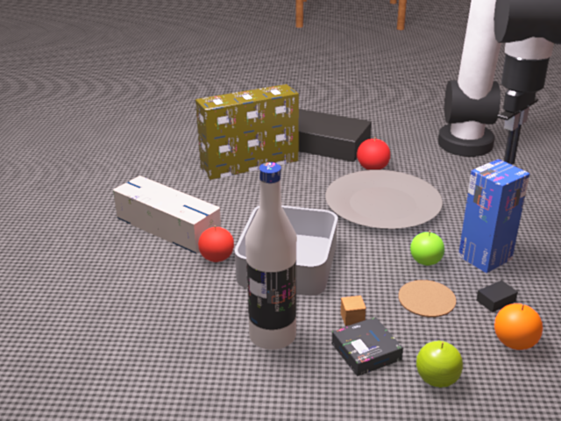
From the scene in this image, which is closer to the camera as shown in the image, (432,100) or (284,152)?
(284,152)

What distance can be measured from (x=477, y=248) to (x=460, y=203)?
9.29 inches

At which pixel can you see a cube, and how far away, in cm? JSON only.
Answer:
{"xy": [352, 310], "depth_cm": 110.4}

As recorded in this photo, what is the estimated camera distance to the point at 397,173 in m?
1.536

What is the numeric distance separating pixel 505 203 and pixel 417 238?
16.9cm

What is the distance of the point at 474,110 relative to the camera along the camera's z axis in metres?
1.594

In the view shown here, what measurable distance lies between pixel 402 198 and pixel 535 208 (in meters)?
0.279

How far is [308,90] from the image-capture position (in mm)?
2019

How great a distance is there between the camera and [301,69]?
2175mm

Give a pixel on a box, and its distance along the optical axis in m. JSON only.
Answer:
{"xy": [165, 212], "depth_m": 1.303}

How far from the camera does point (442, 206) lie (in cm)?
144.5

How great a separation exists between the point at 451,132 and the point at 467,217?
0.491 metres

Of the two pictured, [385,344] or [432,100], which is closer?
[385,344]

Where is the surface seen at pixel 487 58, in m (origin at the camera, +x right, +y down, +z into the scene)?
(0.464, -0.341, 1.520)

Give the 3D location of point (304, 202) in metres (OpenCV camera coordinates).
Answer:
(0.052, -0.018, 1.464)

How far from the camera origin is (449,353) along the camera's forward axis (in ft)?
3.197

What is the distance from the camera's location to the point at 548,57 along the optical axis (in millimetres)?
1160

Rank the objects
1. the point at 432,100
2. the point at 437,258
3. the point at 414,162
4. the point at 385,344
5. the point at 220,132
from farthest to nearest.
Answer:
the point at 432,100
the point at 414,162
the point at 220,132
the point at 437,258
the point at 385,344

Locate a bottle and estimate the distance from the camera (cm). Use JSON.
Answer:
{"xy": [271, 267], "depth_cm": 99.2}

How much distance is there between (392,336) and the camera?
1.057 m
